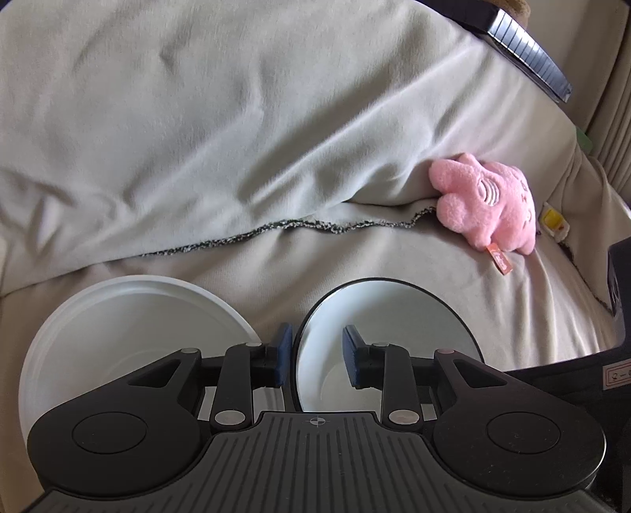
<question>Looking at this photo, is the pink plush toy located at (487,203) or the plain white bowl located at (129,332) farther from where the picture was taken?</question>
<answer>pink plush toy</answer>
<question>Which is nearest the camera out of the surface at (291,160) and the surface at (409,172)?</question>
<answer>surface at (291,160)</answer>
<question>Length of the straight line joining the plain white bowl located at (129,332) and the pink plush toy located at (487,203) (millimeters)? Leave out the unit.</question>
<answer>414</answer>
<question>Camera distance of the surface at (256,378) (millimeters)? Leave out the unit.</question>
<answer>97</answer>
